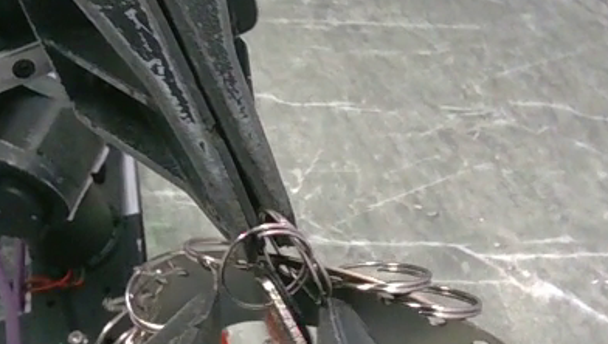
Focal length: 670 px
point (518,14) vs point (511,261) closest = point (511,261)
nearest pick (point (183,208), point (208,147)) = point (208,147)
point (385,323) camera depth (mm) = 145
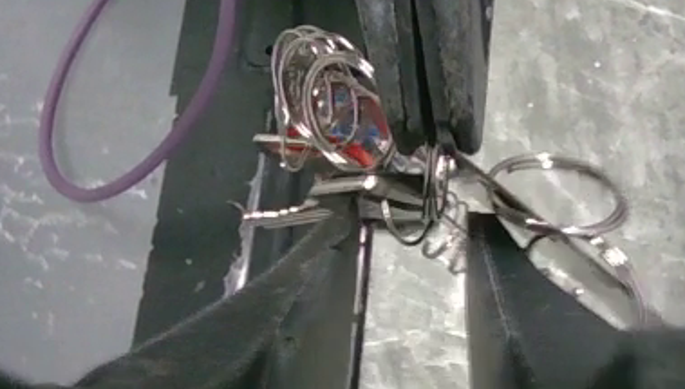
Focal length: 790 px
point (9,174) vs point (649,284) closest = point (649,284)
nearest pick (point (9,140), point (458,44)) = point (458,44)
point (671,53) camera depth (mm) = 413
